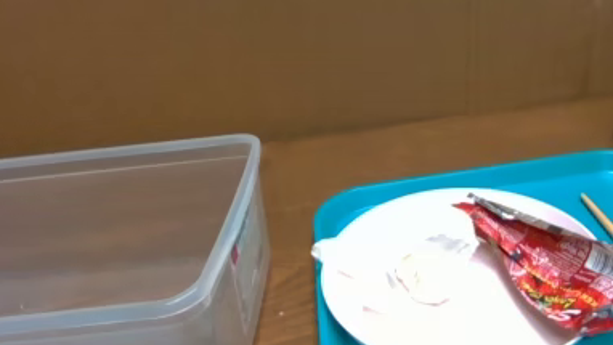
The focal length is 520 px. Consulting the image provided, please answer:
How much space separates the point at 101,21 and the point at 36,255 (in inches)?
10.64

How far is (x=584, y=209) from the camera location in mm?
398

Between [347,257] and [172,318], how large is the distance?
0.151 meters

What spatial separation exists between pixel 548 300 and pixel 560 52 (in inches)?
14.93

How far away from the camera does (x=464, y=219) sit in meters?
0.382

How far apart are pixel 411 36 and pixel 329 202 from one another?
0.773 feet

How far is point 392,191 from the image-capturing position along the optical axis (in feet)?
1.475

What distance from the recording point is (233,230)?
286mm

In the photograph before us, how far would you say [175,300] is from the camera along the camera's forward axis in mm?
240

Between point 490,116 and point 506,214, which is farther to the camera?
point 490,116

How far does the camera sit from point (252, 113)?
625 mm

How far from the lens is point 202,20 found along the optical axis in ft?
1.899

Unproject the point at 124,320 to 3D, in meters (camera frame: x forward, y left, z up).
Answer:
(0.238, 0.080, -0.066)

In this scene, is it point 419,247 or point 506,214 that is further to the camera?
point 419,247

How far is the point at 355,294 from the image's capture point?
34.3cm

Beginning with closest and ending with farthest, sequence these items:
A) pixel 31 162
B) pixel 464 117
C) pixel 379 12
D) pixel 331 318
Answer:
pixel 331 318
pixel 31 162
pixel 379 12
pixel 464 117

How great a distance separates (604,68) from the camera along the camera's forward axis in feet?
1.885

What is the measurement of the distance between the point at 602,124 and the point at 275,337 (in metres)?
0.418

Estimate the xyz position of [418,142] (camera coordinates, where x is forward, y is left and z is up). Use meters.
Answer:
(0.565, -0.123, 0.033)

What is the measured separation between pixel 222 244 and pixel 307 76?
1.186 feet

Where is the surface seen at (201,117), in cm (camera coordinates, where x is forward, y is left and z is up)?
(63.2, 12.1, 6.3)

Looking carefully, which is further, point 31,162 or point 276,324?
point 31,162

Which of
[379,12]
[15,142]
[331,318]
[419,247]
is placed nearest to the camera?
[331,318]
